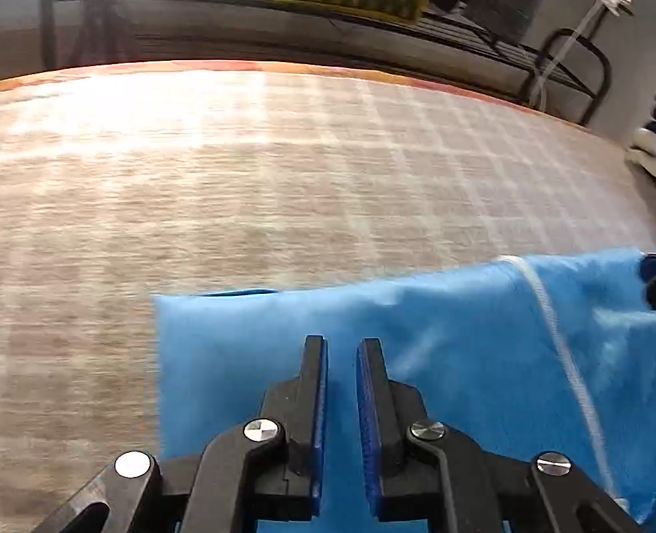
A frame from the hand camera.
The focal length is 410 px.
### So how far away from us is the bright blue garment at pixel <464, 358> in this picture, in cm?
16.5 centimetres

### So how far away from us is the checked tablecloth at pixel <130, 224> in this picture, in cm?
21.1 centimetres

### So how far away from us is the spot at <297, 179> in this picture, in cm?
26.1 centimetres

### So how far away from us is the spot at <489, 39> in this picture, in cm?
101.2 centimetres

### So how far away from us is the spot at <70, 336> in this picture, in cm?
16.4 centimetres

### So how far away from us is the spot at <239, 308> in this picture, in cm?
16.8 centimetres

